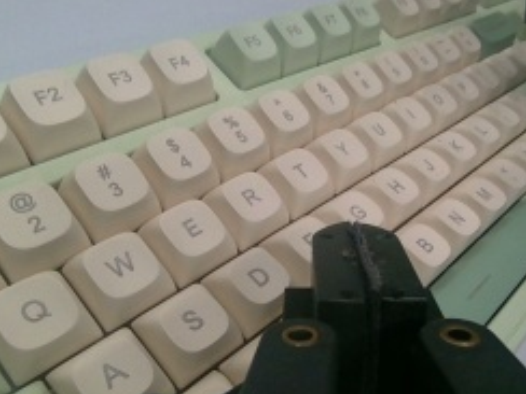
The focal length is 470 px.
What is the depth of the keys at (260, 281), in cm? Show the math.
Physical size ≈ 1.7 cm
Edges: (226, 310), (281, 264)
Size in pixels = √((281 − 226)² + (310 − 264)²) = 72 px
Depth = focal length × physical size ÷ size in pixels = 470 × 1.7 ÷ 72 = 11.1 cm
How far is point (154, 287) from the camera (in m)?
0.101
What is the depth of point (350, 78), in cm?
15.8
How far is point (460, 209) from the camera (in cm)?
14.6
